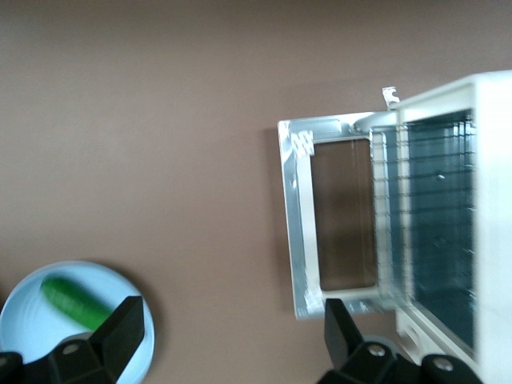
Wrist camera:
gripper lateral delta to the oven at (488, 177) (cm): 21 right
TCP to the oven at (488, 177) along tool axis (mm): 123
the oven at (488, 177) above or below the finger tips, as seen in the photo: above
